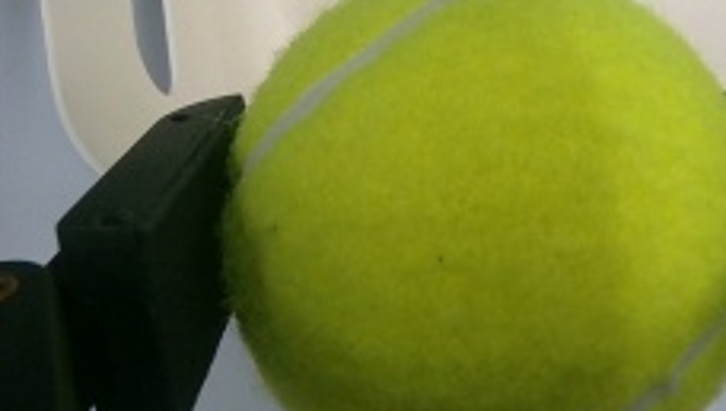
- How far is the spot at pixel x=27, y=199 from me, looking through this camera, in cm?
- approx. 31.8 cm
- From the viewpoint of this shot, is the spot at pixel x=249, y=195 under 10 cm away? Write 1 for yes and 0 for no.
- 1
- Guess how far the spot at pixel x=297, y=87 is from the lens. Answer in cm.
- approx. 8.4 cm
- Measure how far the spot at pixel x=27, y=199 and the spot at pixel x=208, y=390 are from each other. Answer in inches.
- approx. 4.7 in
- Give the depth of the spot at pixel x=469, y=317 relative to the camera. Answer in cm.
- approx. 7.2 cm
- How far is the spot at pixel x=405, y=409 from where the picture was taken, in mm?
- approx. 75 mm
